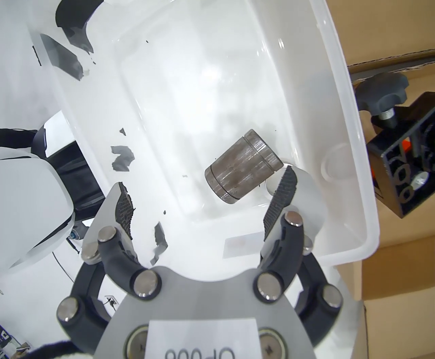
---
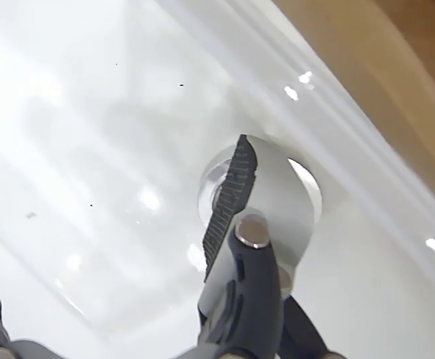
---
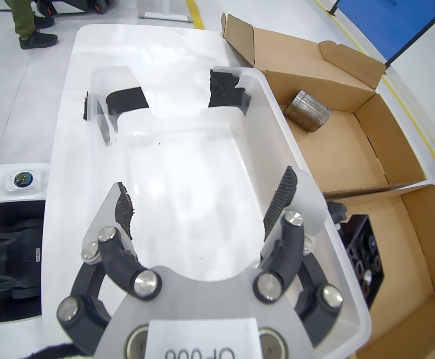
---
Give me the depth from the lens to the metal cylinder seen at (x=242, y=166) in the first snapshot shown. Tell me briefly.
Depth: 15.8 centimetres.
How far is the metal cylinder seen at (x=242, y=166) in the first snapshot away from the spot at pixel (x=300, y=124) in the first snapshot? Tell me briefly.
Roughly 8.8 centimetres.
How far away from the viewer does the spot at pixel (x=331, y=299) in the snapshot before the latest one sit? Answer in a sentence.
That's 17.9 centimetres.
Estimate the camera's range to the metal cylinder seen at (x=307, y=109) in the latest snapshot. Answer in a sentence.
That's 28.1 centimetres.
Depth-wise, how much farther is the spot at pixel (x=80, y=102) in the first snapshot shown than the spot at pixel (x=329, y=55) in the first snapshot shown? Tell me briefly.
Something like 6.5 centimetres.
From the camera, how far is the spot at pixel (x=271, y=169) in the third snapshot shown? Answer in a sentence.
It's about 21.4 centimetres away.
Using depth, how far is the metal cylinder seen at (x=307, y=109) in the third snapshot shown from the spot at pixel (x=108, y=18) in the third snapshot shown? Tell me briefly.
Around 180.4 centimetres.
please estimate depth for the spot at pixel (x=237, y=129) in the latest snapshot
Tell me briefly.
Looks like 28.5 centimetres.
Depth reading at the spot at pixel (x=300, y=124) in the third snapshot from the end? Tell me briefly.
Looks like 17.9 centimetres.
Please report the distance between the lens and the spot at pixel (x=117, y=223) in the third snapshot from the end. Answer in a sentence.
The depth is 8.4 centimetres.
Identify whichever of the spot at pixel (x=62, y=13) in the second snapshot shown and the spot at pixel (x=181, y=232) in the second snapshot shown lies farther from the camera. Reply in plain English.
The spot at pixel (x=181, y=232) in the second snapshot shown, by depth.
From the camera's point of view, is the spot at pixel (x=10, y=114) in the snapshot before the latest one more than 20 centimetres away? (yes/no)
No.
